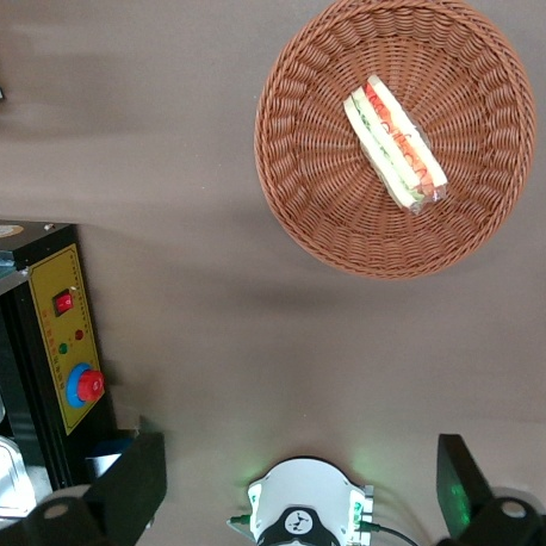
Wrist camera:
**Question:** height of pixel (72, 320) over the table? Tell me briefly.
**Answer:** Measured up from the table, pixel (72, 320) is at 56 mm.

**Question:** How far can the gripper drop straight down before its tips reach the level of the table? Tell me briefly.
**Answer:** The tool tip's height over the table is 435 mm.

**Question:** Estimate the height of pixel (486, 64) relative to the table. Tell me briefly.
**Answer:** Pixel (486, 64) is 40 mm above the table.

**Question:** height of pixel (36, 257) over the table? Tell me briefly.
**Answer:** Pixel (36, 257) is 93 mm above the table.

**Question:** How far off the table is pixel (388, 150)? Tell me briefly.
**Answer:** Pixel (388, 150) is 95 mm above the table.

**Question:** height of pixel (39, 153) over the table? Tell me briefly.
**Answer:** Relative to the table, the height of pixel (39, 153) is 0 mm.

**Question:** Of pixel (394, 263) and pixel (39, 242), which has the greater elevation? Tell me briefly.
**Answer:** Of pixel (394, 263) and pixel (39, 242), pixel (39, 242) is higher.

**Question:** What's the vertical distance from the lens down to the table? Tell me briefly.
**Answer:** The camera is 564 mm above the table.

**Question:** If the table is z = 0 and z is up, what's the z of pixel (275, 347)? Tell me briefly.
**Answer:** Measured up from the table, pixel (275, 347) is at 0 mm.

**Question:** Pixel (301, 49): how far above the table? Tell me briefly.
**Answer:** Relative to the table, the height of pixel (301, 49) is 58 mm.

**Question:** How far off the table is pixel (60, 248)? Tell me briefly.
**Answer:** Pixel (60, 248) is 48 mm above the table.

